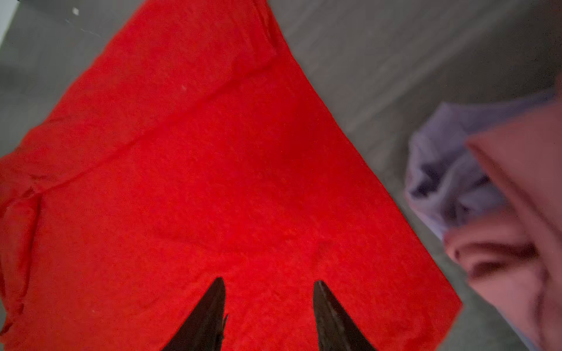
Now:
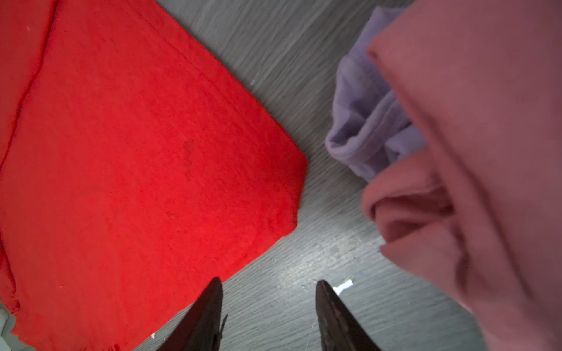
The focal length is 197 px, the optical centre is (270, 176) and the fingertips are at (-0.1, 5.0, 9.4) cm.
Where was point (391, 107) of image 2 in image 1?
[460, 173]
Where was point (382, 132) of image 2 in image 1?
[454, 191]
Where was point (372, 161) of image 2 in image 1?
[444, 213]
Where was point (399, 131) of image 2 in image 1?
[467, 192]
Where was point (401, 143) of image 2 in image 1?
[474, 201]
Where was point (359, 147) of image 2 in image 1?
[440, 202]
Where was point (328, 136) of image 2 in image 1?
[408, 189]
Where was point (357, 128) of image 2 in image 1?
[431, 186]
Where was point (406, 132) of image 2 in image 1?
[475, 193]
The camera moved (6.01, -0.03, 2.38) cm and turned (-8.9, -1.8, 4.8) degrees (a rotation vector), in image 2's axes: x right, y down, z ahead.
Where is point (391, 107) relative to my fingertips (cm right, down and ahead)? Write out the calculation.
Same point in image 1: (460, 173)
Lens distortion: small
With the camera's turn undone = (460, 173) rotated by (8.9, 1.8, -4.8) degrees = (474, 124)
Shift in x = 474 − 391 = 83 px
Pixels from centre = 474 − 270 = 204 px
Depth = (focal length × move right − pixels from centre × move ahead) ÷ shift = (197 × 6.01 − 204 × 2.38) ÷ 83 = (1183.97 − 485.52) ÷ 83 = 698.45 ÷ 83 = 8.4 cm
Right of the camera = (x − centre x) × depth ÷ focal length = (391 − 270) × 8.4 ÷ 197 = 5.2 cm
Down from the camera = (y − centre y) × depth ÷ focal length = (107 − 176) × 8.4 ÷ 197 = -2.9 cm
From the fingertips = (right, down, depth) − fingertips = (5.2, -2.9, 8.4) − (-0.1, 5.0, 9.4) = (5.3, -7.9, -1.0) cm
Between the fingers? no
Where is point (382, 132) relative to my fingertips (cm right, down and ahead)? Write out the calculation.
Same point in image 1: (454, 191)
Lens distortion: small
With the camera's turn undone = (454, 191) rotated by (8.9, 1.8, -4.8) degrees = (467, 144)
Shift in x = 467 − 382 = 85 px
Pixels from centre = 467 − 270 = 197 px
Depth = (focal length × move right − pixels from centre × move ahead) ÷ shift = (197 × 6.01 − 197 × 2.38) ÷ 85 = (1183.97 − 468.86) ÷ 85 = 715.11 ÷ 85 = 8.4 cm
Right of the camera = (x − centre x) × depth ÷ focal length = (382 − 270) × 8.4 ÷ 197 = 4.8 cm
Down from the camera = (y − centre y) × depth ÷ focal length = (132 − 176) × 8.4 ÷ 197 = -1.9 cm
From the fingertips = (right, down, depth) − fingertips = (4.8, -1.9, 8.4) − (-0.1, 5.0, 9.4) = (4.9, -6.9, -1.0) cm
Between the fingers? no
